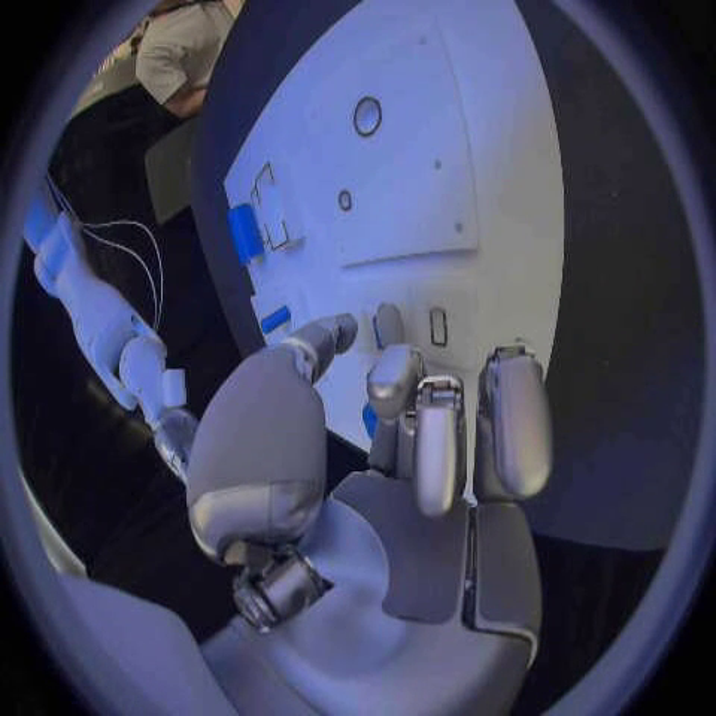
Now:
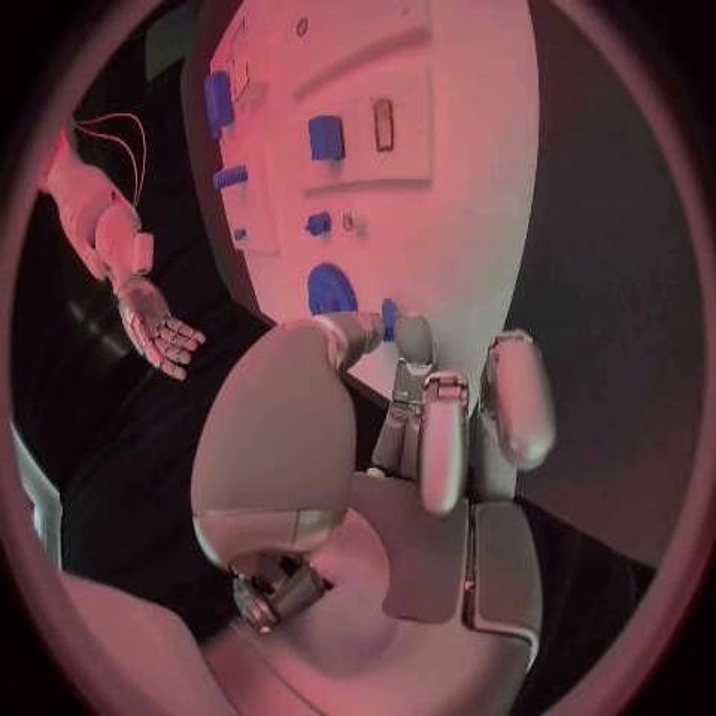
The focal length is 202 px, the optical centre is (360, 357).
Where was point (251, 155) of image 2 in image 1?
[291, 296]
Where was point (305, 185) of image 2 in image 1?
[356, 347]
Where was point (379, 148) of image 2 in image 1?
[434, 342]
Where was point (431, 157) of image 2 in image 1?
[478, 353]
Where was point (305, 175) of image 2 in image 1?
[355, 339]
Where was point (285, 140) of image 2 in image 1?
[330, 301]
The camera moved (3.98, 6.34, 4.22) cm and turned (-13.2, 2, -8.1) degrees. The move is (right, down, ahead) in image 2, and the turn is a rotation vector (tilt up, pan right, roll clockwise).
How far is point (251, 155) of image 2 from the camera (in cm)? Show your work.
Match in image 1: (291, 296)
Lens distortion: too large to triangulate
Depth: about 16.5 cm
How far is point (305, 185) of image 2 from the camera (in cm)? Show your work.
Match in image 1: (356, 347)
Lens distortion: too large to triangulate
Depth: about 14.3 cm
